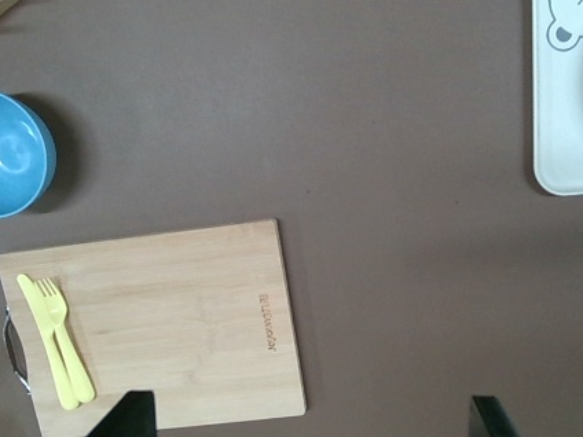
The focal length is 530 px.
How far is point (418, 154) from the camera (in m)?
0.589
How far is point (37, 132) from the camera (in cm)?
54.4
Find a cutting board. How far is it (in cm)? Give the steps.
Pixel: (179, 315)
Opposite edges: (24, 350), (291, 316)
Apparent span = √((291 − 24)² + (350 − 316)²) = 269 px
Actual span ≈ 32.5 cm
Distance = focal length × actual span ÷ apparent span = 530 × 32.5 ÷ 269 = 64.0 cm
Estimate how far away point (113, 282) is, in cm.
61.2
